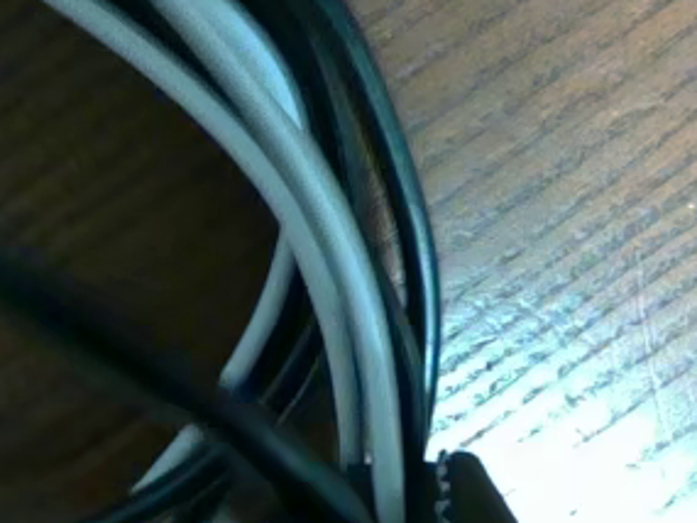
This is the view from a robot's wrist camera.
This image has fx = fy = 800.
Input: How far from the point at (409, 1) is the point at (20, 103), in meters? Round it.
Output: That's roughly 0.05 m.
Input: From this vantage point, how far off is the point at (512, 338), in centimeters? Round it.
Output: I'd estimate 11 cm.
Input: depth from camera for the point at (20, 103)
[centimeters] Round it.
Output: Roughly 9 cm.
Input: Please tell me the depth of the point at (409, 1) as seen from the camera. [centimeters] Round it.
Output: 10 cm, roughly.
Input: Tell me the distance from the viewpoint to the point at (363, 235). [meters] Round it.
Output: Approximately 0.09 m.
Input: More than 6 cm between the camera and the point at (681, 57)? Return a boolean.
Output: True
